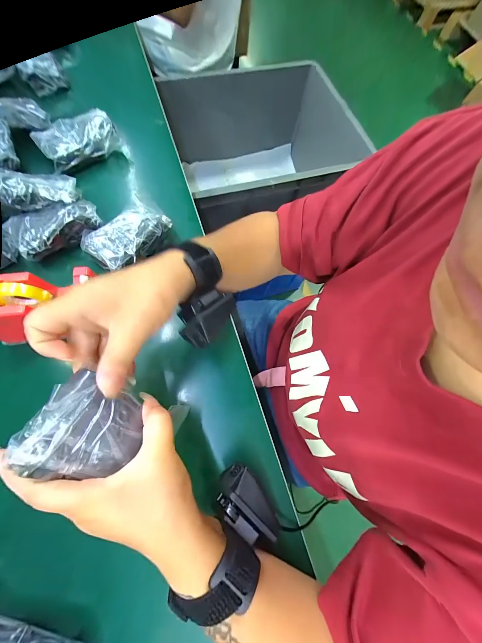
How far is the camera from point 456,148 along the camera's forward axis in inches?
6.68

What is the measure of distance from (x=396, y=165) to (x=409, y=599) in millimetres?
304

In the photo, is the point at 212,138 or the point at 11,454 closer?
the point at 11,454

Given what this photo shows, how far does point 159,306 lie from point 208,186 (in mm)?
952

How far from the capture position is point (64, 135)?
0.380m

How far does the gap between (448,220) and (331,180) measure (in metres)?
0.506

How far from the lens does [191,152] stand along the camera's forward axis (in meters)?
1.030

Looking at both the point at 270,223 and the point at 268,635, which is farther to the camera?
the point at 270,223

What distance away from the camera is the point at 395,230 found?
7.90 inches

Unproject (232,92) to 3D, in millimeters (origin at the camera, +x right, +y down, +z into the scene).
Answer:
(-26, -673, 732)

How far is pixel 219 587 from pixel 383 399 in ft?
0.564

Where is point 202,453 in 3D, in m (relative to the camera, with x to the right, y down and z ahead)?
(-0.047, 0.159, 0.300)

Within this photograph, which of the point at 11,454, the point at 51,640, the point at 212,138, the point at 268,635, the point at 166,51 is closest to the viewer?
the point at 11,454

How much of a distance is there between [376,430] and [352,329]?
0.290ft

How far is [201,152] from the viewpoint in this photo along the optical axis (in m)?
1.066

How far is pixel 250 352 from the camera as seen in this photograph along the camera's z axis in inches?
19.94

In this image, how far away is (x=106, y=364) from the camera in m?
0.173

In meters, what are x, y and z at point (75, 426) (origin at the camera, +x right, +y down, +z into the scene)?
(-0.108, 0.068, 0.163)

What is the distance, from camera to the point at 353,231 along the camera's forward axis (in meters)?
0.228

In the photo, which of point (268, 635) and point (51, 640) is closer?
point (268, 635)

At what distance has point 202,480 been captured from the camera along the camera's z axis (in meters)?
0.280

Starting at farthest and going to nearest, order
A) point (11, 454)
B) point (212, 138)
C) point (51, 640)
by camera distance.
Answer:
point (212, 138) → point (51, 640) → point (11, 454)

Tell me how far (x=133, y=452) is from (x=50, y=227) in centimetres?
30.0
